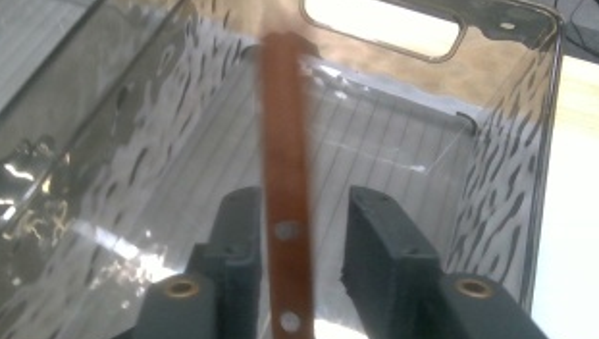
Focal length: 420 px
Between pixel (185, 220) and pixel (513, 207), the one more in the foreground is pixel (513, 207).
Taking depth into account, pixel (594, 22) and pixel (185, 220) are one hundred sixty-eight centimetres apart.
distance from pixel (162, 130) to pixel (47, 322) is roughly ten centimetres
